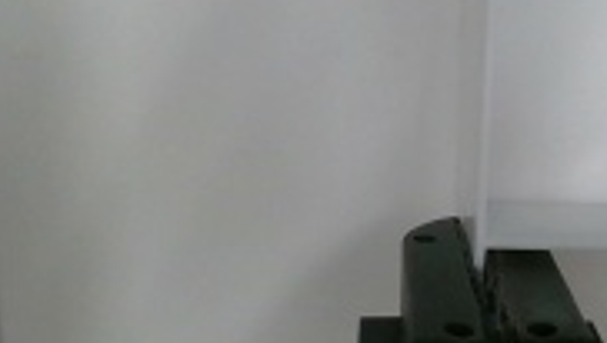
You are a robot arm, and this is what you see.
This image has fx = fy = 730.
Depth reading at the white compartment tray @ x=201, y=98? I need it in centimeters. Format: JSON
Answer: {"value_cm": 18.4}
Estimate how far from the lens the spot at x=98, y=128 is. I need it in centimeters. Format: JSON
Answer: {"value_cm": 18.7}
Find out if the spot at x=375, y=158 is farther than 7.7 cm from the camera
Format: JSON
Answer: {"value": true}
